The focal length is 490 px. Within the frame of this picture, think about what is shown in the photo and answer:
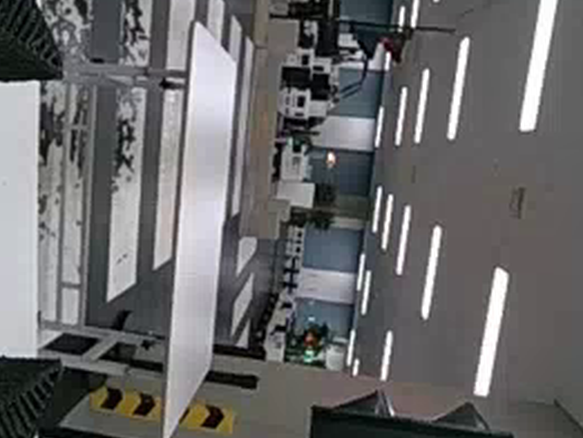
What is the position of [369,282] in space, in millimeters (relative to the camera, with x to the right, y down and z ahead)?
(1632, 1362, 10576)

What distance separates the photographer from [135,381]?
8.664 ft

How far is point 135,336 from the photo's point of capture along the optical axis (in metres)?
1.820

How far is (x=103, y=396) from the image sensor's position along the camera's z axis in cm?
254.2

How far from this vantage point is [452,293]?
5.487 m

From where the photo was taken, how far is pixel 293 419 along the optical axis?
2.707 metres

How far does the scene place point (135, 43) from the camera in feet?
8.417

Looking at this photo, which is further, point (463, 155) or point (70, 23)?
point (463, 155)

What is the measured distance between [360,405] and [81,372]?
54.38 inches

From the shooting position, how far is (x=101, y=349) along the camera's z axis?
1668mm

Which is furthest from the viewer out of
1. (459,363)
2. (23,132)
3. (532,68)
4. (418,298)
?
(418,298)

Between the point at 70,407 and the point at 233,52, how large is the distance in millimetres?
3913

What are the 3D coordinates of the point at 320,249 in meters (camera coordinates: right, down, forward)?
(0.665, 0.730, 11.873)

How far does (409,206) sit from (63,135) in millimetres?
6812

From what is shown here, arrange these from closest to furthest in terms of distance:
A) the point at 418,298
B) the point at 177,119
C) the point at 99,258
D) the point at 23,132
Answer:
1. the point at 23,132
2. the point at 99,258
3. the point at 177,119
4. the point at 418,298

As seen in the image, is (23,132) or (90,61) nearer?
(23,132)

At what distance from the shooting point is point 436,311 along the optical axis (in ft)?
19.556

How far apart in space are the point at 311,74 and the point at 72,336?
775.4cm

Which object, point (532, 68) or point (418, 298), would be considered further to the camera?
point (418, 298)

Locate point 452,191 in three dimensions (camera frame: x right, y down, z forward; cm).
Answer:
(189.9, -33.4, 601.2)

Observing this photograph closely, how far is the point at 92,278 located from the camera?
237.4 centimetres

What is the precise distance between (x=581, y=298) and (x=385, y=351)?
5588 millimetres

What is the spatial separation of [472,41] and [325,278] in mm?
7019
